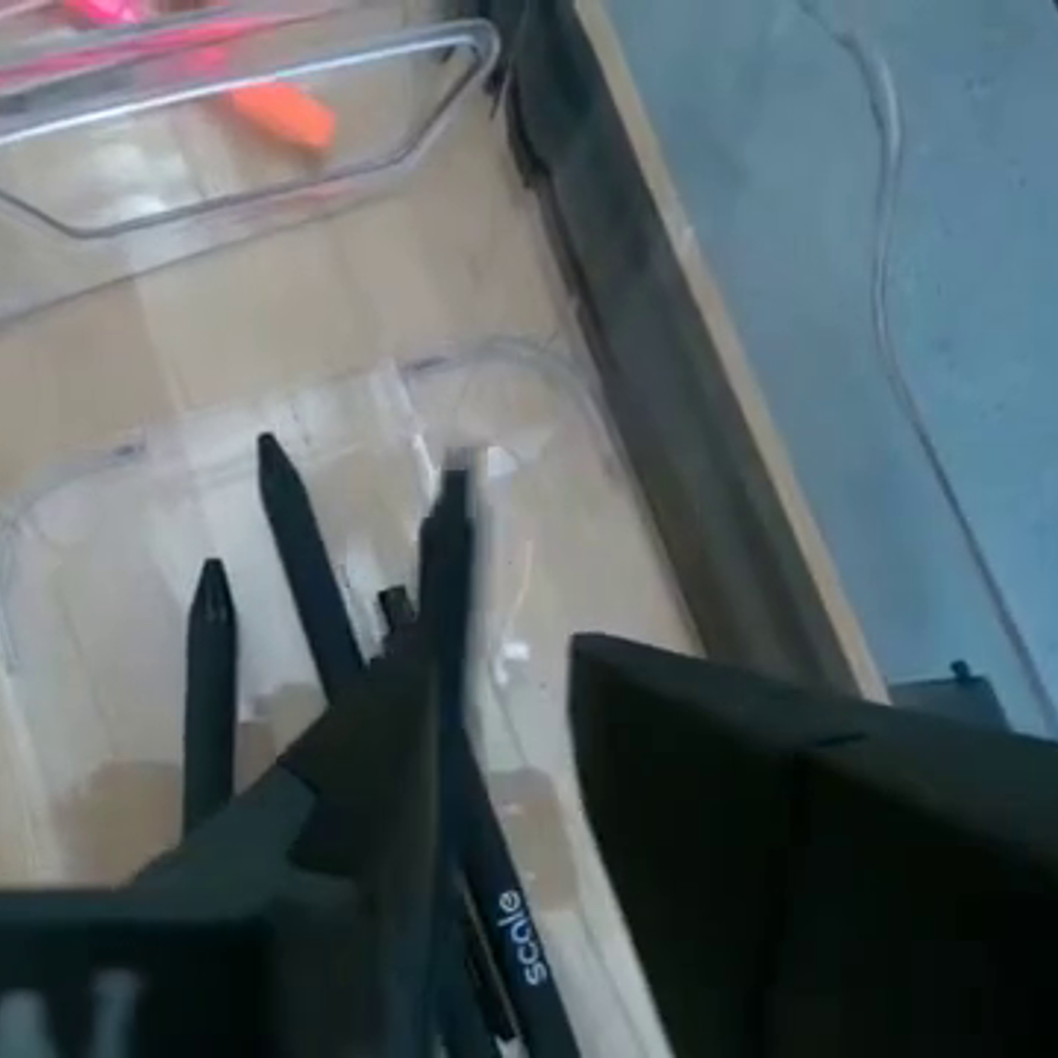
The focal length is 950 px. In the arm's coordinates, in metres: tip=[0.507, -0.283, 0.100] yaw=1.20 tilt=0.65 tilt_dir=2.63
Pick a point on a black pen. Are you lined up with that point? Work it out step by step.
Black pen: pixel (213, 612)
Going straight down, the gripper lands at: (420, 742)
Gap right in the picture ≈ -0.045 m
Gap up in the picture ≈ 0.025 m
Picture right, in the arm's axes = (cos(yaw), sin(yaw)) = (cos(1.20), sin(1.20)) = (0.362, 0.932)
Picture up, in the arm's axes = (-sin(yaw), cos(yaw)) = (-0.932, 0.362)
Move = gap right * picture right + gap up * picture up = -0.045 * (0.362, 0.932) + 0.025 * (-0.932, 0.362) = (-0.040, -0.033) m
New position = tip + move = (0.507, -0.283) + (-0.040, -0.033) = (0.467, -0.316) m
Length of the move = sqrt((-0.040)^2 + (-0.033)^2) = 0.052 m
Lined up (within 0.02 m)? 0.052 >= 0.02, so no
